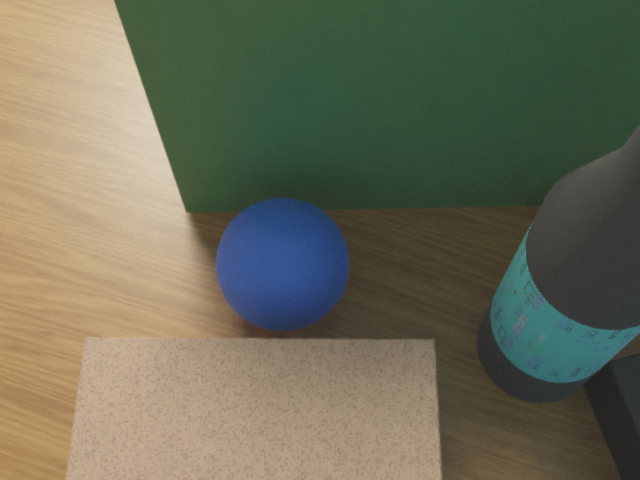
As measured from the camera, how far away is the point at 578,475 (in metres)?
0.399

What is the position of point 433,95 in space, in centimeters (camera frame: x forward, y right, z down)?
(36.2, 5.0, -6.4)

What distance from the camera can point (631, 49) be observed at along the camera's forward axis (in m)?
0.335

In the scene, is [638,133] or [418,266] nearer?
[638,133]

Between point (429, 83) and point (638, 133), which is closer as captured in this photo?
point (638, 133)

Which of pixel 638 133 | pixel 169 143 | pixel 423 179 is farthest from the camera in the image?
pixel 423 179

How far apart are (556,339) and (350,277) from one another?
138mm

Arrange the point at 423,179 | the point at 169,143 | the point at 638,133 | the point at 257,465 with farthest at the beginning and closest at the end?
the point at 423,179 > the point at 169,143 > the point at 257,465 > the point at 638,133

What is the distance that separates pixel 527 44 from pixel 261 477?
20.7 centimetres

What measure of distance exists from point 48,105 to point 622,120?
325 millimetres

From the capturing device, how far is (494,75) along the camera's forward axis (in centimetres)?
35.0

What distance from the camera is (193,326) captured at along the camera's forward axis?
17.03 inches

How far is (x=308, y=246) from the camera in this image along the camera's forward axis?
38.2 centimetres

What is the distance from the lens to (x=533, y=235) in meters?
0.312

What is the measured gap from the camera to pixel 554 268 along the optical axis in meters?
0.296

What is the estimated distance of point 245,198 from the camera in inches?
17.60

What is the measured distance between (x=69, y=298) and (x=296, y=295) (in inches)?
5.38

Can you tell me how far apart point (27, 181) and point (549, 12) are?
0.305 meters

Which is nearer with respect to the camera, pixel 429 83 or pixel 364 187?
pixel 429 83

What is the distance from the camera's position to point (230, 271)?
38.8cm

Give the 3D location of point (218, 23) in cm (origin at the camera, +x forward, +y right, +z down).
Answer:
(31.6, -3.9, -8.4)

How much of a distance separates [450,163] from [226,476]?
0.623 ft

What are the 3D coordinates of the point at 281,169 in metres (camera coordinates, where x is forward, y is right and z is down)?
(0.419, -0.020, -0.036)
